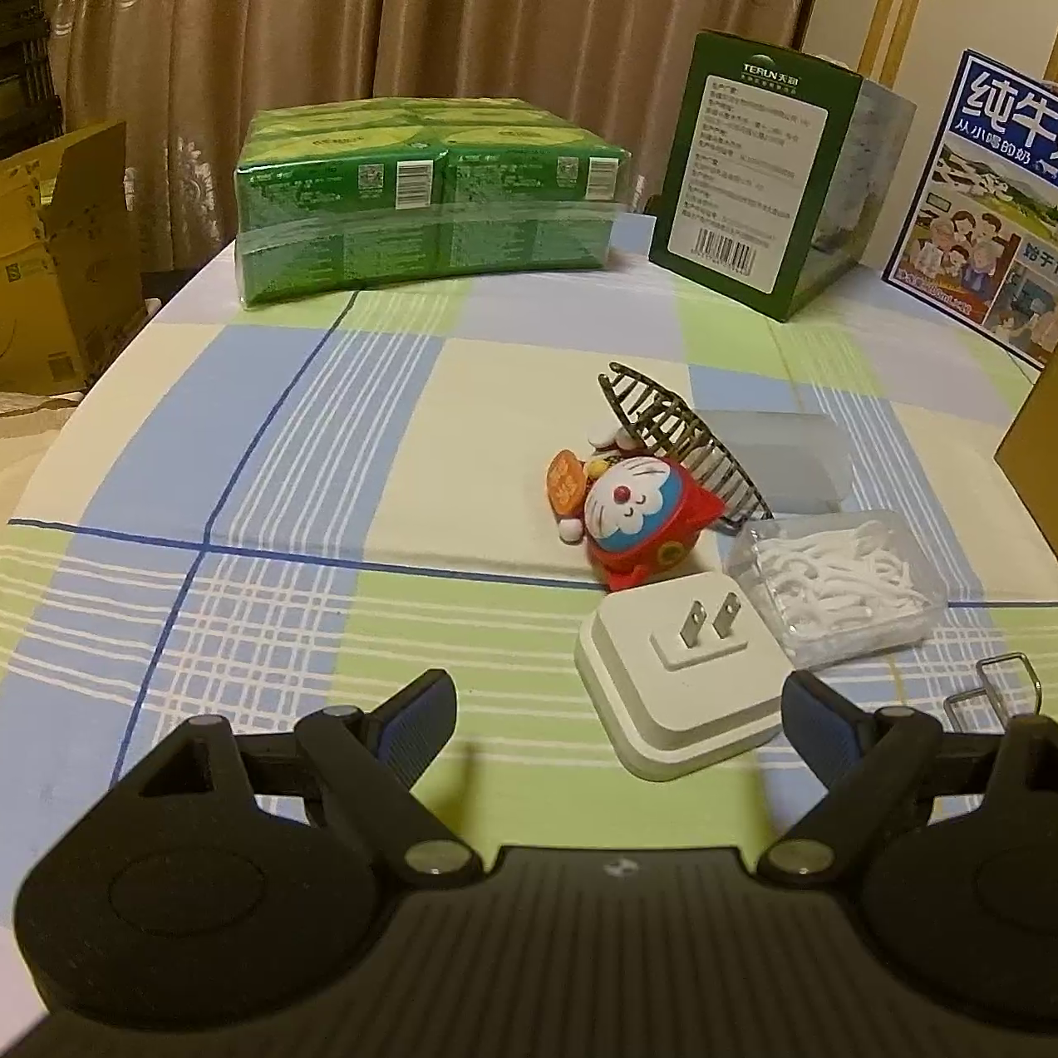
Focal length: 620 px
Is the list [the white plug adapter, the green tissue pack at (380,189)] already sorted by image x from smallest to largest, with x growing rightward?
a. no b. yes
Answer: a
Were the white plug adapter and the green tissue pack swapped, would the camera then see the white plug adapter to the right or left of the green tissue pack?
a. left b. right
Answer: a
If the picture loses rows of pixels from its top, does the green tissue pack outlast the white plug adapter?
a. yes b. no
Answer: b
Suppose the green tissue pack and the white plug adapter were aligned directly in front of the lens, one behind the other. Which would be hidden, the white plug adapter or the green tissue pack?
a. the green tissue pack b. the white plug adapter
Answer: a
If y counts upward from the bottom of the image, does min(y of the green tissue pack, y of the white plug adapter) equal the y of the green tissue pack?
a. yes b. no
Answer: b
